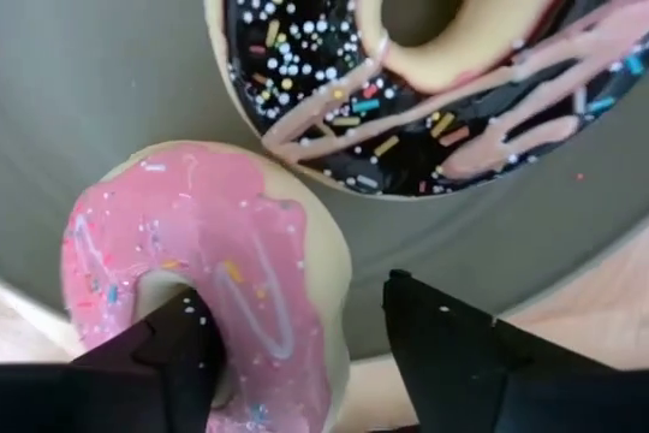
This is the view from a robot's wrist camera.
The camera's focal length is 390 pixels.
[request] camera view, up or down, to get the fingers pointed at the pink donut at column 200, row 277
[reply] Up.
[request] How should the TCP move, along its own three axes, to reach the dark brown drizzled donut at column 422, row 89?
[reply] Right by 0.018m, up by 0.053m, back by 0.021m.
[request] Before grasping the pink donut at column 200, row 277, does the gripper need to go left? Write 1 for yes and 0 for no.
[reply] 1
